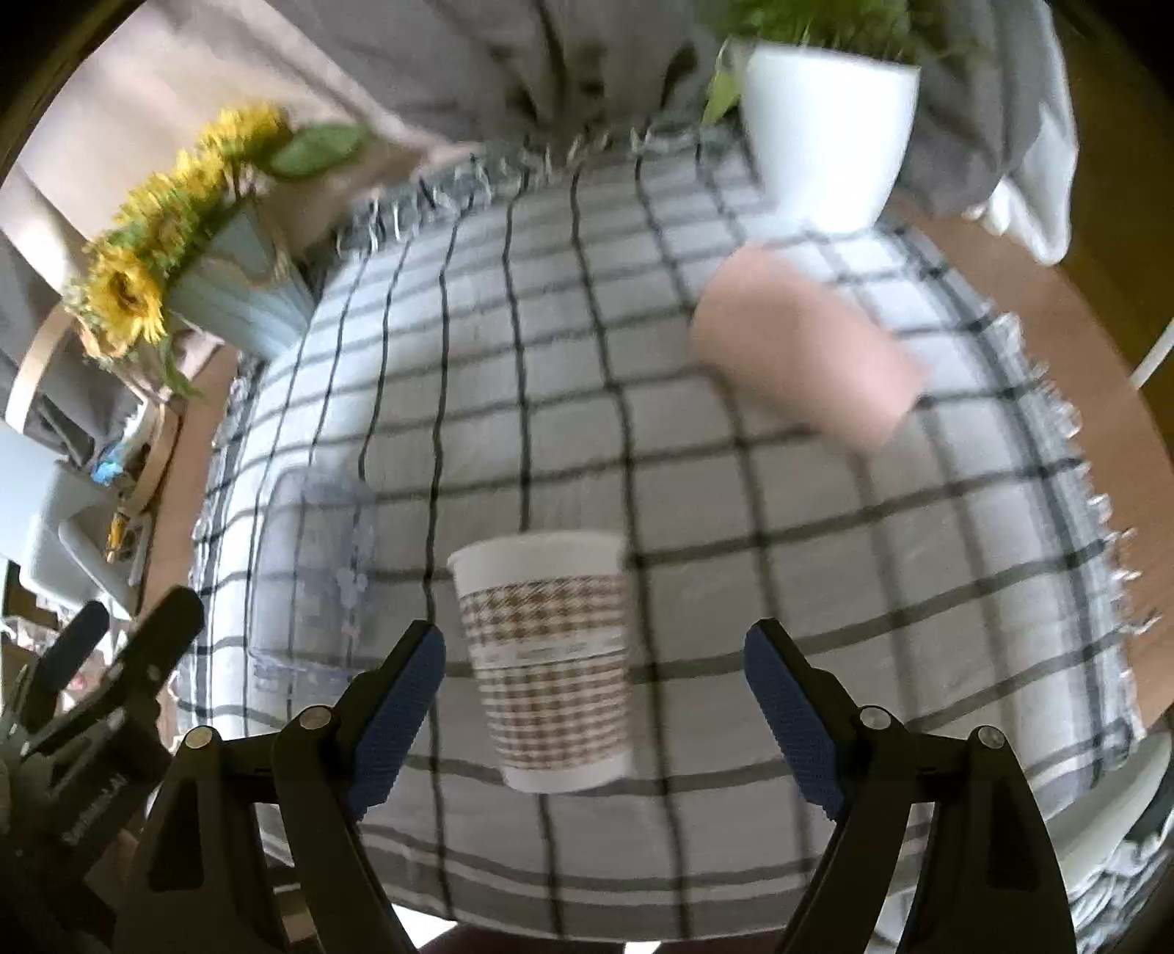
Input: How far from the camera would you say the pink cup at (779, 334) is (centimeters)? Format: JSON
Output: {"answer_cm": 17.6}
